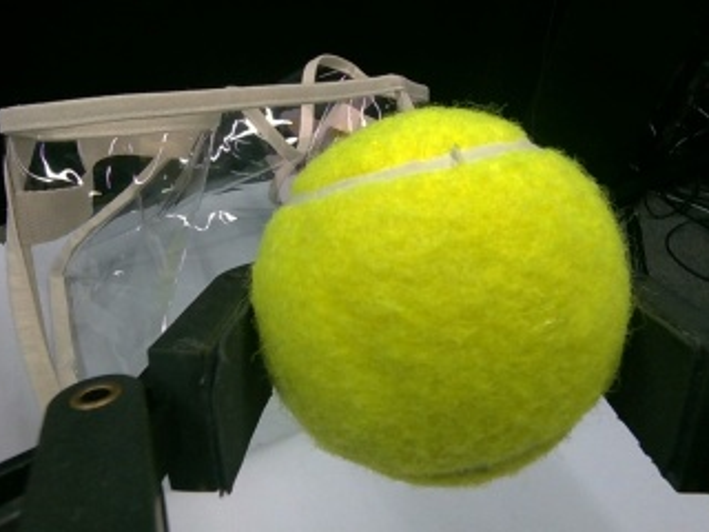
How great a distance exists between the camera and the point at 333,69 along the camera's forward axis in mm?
425

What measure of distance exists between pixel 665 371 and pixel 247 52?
120.0cm

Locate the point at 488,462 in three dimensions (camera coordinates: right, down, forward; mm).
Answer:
(20, 29, 71)

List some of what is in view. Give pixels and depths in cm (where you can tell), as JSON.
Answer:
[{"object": "held ball", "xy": [442, 293], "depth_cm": 6.2}, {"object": "clear plastic bag", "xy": [142, 222]}]

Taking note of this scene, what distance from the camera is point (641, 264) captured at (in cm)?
137.9

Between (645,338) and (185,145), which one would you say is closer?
(645,338)

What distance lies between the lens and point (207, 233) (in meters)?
0.447

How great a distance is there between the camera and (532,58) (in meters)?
1.325

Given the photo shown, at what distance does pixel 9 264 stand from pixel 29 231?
17mm

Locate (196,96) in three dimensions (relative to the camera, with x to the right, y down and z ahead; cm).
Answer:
(-7.5, -8.1, 23.4)

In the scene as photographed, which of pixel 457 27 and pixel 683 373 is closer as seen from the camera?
pixel 683 373

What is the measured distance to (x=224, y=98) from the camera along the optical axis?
0.788 feet

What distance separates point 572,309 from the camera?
64mm

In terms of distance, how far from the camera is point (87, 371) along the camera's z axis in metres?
0.340

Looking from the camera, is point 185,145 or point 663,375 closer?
point 663,375

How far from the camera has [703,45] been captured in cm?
138.4

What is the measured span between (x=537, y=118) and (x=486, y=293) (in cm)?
154.6

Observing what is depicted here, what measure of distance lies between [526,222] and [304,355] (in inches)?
1.45
